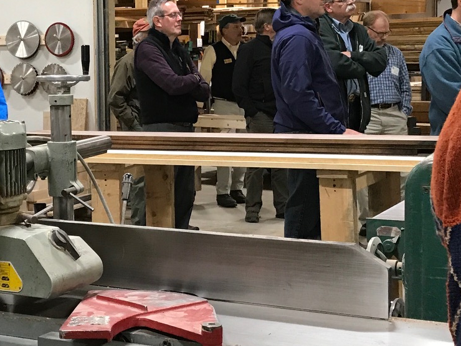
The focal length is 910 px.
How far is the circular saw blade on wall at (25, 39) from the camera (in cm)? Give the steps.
Opposite edges: (23, 20), (23, 59)
True size ≈ 27.5 cm
Apparent size = 59 - 20 = 39 px
Distance from the camera = focal length * true size / apparent size = 910 * 27.5 / 39 = 641.7 cm
